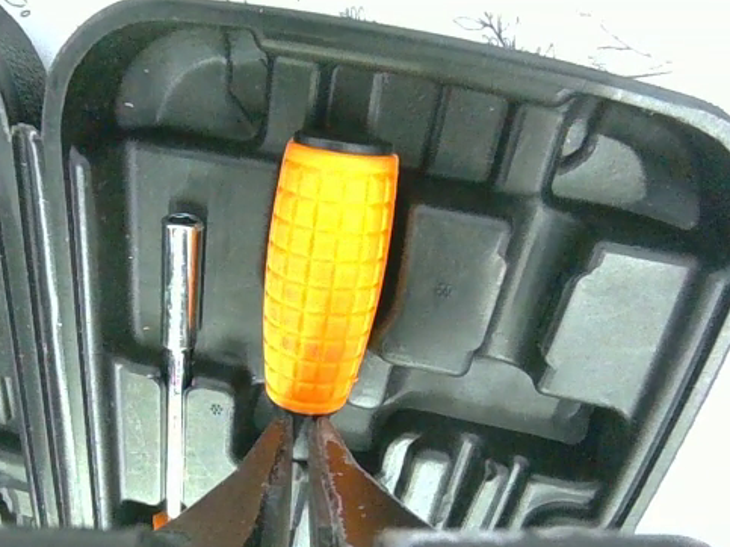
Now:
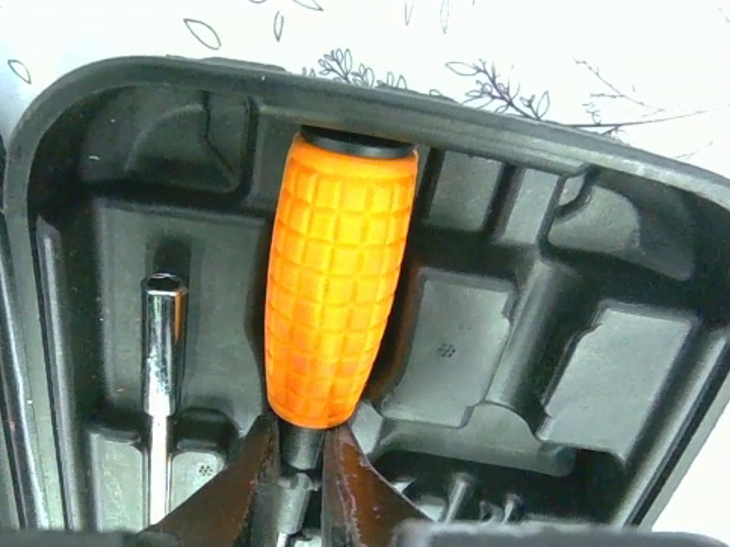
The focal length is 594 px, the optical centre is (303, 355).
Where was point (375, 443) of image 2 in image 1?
[381, 400]
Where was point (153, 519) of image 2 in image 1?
[169, 455]
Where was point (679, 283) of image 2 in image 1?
[682, 231]
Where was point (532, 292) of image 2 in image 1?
[533, 240]
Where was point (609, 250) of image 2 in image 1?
[616, 202]
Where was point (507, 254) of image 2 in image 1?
[506, 200]
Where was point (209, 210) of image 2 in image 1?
[226, 154]
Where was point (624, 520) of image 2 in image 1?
[632, 483]
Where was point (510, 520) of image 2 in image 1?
[514, 484]
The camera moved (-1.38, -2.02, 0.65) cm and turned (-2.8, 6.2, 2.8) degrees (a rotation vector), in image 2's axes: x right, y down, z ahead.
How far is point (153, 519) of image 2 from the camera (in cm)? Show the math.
Same point in image 1: (169, 455)
Lens distortion: small
Without the rotation = (169, 455) rotated by (2.8, -6.2, -2.8) degrees = (105, 436)
Shift in y = 436 - 519 = -83 px
Pixels from centre = 436 - 355 = 81 px
Depth = (focal length × move down - pixels from centre × move ahead) / shift = (594 × (-2.02) - 81 × 0.65) / (-83) = (-1199.88 - 52.65) / (-83) = -1252.53 / (-83) = 15.1 cm
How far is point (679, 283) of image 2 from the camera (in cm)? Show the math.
Same point in image 1: (682, 231)
Lens distortion: small
Without the rotation = (682, 231) rotated by (2.8, -6.2, -2.8) degrees = (594, 193)
Shift in y = 193 - 283 = -90 px
Pixels from centre = 193 - 355 = -162 px
Depth = (focal length × move down - pixels from centre × move ahead) / shift = (594 × (-2.02) - (-162) × 0.65) / (-90) = (-1199.88 - (-105.3)) / (-90) = -1094.58 / (-90) = 12.2 cm
